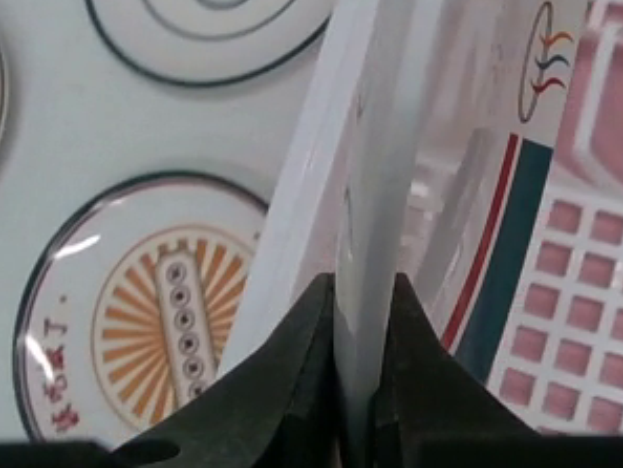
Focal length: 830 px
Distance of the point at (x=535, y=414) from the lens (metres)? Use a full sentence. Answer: In camera coordinates, the point at (x=535, y=414) has a depth of 0.362 metres.
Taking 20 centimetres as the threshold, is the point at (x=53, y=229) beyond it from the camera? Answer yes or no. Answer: Yes.
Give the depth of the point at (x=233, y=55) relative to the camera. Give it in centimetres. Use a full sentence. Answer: The camera sees the point at (x=233, y=55) at a depth of 45.8 centimetres.
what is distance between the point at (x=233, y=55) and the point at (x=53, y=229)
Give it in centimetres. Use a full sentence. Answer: The vector from the point at (x=233, y=55) to the point at (x=53, y=229) has a length of 14.4 centimetres.
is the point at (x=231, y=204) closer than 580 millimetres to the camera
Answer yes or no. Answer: Yes.
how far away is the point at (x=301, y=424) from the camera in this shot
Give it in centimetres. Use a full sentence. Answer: From the viewpoint of this photo, the point at (x=301, y=424) is 8.4 centimetres away.
